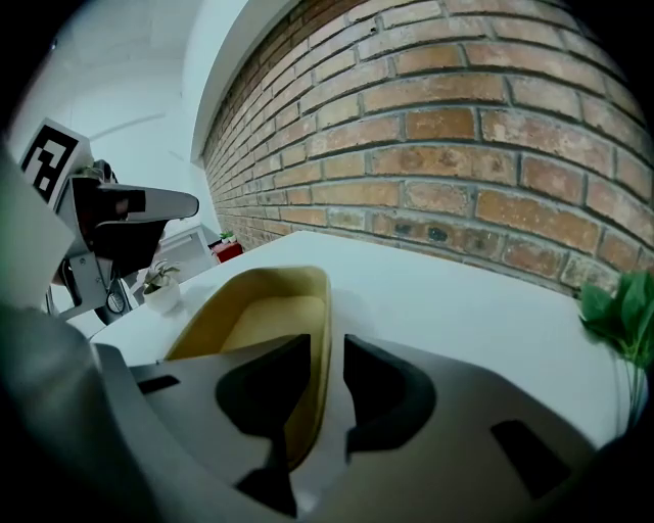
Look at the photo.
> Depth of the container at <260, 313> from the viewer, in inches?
I'd say 6.2 inches.
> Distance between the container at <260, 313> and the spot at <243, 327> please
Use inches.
They're about 0.9 inches apart.
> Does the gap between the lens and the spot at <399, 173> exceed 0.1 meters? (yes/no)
yes
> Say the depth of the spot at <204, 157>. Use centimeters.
Around 115.3 centimeters.
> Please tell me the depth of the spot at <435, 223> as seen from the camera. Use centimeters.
22.0 centimeters from the camera.
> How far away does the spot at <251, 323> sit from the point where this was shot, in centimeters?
That's 15.1 centimeters.
